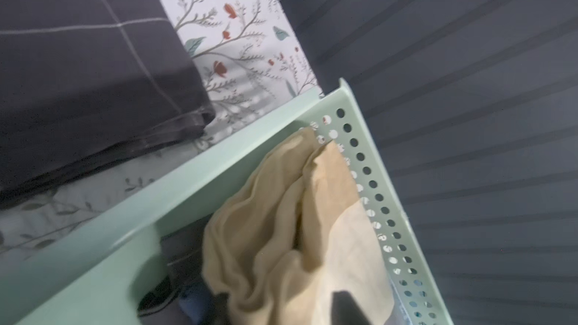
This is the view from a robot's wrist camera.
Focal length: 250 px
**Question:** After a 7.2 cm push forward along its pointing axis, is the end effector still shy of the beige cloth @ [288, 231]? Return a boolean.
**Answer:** false

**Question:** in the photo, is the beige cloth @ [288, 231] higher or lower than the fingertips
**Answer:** higher

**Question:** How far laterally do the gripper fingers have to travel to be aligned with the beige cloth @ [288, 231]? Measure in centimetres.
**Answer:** 0.5 to the right

